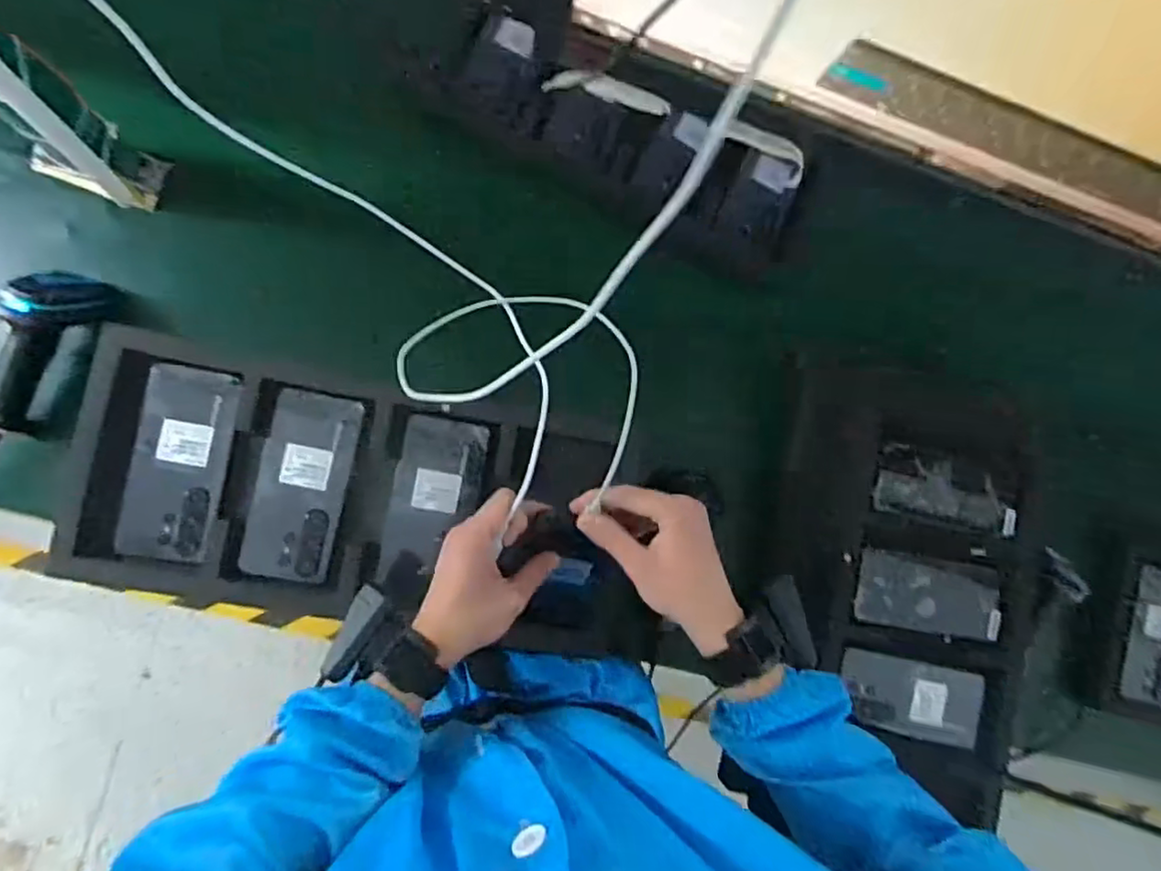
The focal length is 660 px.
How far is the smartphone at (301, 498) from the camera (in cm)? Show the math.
Edges: (323, 393), (278, 579)
True size across the line of sight ≈ 17.3 cm
Size in pixels = √((323 − 278)² + (579 − 393)²) = 191 px
Distance from the camera = focal length × true size ÷ size in pixels = 660 × 17.3 ÷ 191 = 59.8 cm
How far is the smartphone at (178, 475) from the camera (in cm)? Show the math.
Edges: (198, 367), (158, 560)
True size across the line of sight ≈ 17.4 cm
Size in pixels = √((198 − 158)² + (560 − 367)²) = 197 px
Distance from the camera = focal length × true size ÷ size in pixels = 660 × 17.4 ÷ 197 = 58.3 cm
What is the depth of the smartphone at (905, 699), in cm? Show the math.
Edges: (841, 674), (983, 704)
True size across the line of sight ≈ 14.5 cm
Size in pixels = √((983 − 841)² + (704 − 674)²) = 145 px
Distance from the camera = focal length × true size ÷ size in pixels = 660 × 14.5 ÷ 145 = 66.0 cm
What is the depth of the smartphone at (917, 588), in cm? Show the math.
Edges: (856, 584), (1000, 609)
True size across the line of sight ≈ 14.8 cm
Size in pixels = √((1000 − 856)² + (609 − 584)²) = 146 px
Distance from the camera = focal length × true size ÷ size in pixels = 660 × 14.8 ÷ 146 = 66.9 cm
